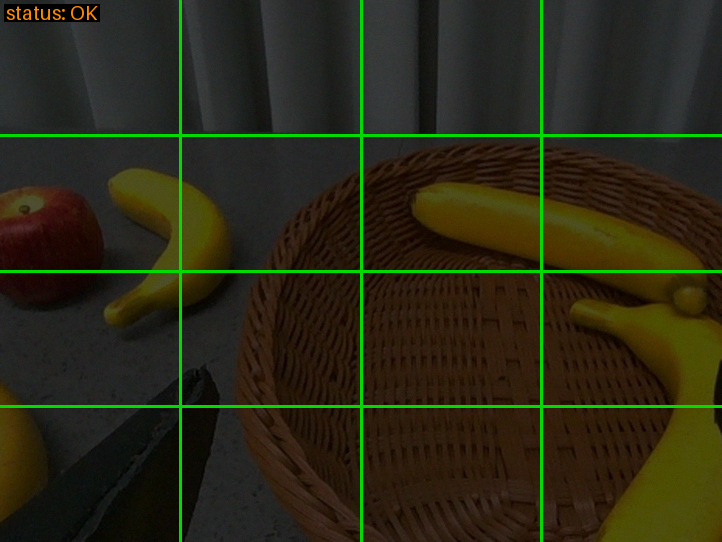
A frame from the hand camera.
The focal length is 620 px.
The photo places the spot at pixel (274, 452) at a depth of 203 mm.
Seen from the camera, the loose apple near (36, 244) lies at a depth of 368 mm.
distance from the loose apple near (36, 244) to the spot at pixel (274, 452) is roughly 242 mm
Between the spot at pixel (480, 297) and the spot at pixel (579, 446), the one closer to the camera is the spot at pixel (579, 446).
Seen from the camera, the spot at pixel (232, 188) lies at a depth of 531 mm.
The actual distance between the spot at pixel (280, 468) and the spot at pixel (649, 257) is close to 230 mm.
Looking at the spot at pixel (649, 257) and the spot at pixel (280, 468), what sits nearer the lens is the spot at pixel (280, 468).
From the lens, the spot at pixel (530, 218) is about 372 mm away.
